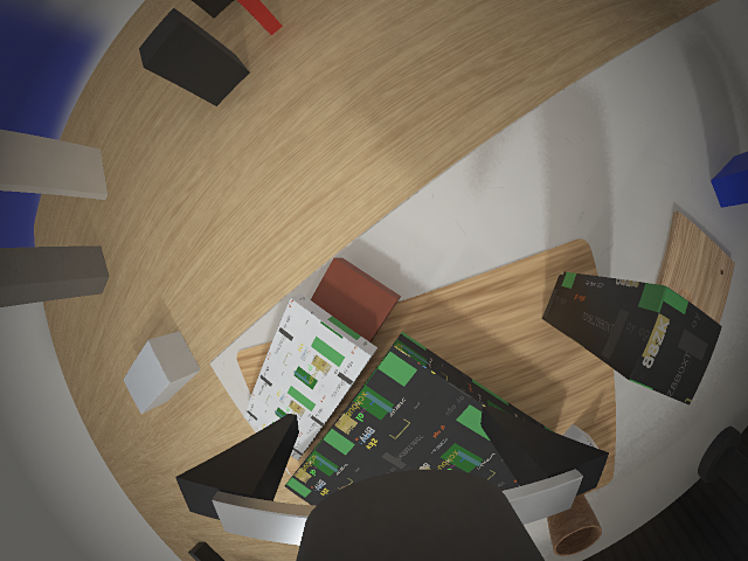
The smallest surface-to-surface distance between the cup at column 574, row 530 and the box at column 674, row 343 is 6.9 in.
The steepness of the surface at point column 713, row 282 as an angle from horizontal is 0 degrees.
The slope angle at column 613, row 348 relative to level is 90 degrees.
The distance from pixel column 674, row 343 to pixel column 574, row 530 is 9.0 in.
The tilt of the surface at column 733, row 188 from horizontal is 90 degrees.
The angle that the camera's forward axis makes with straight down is 15 degrees.
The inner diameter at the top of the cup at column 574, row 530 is 1.9 in.
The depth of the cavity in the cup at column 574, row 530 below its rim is 2.6 in.
